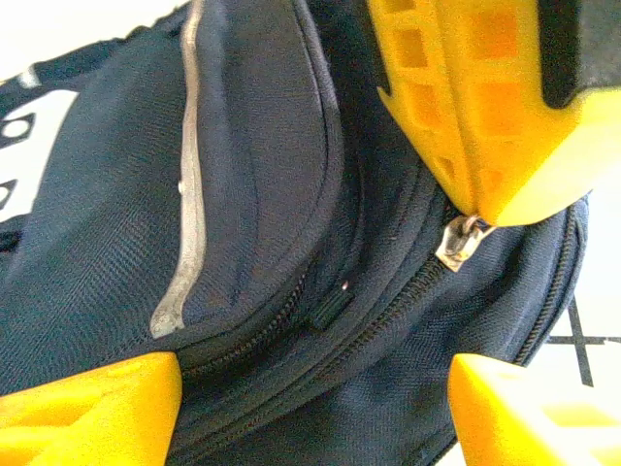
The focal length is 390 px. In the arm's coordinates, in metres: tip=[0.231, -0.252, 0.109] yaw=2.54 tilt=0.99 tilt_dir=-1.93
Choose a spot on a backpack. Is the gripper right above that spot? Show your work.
Backpack: at (313, 317)
Where the gripper would land: (314, 375)
Offset right in the picture ≈ 0.001 m
Offset up in the picture ≈ 0.013 m
Picture right, in the arm's axes = (cos(yaw), sin(yaw)) = (cos(2.54), sin(2.54)) = (-0.824, 0.566)
Picture up, in the arm's axes = (-sin(yaw), cos(yaw)) = (-0.566, -0.824)
Move = offset right · picture right + offset up · picture up = 0.001 · (-0.824, 0.566) + 0.013 · (-0.566, -0.824) = (-0.008, -0.010) m
New position = tip + move = (0.231, -0.252) + (-0.008, -0.010) = (0.223, -0.262) m
Length of the move = √((-0.008)² + (-0.010)²) = 0.013 m
Lined up (within 0.02 m)? 0.013 < 0.02, so yes
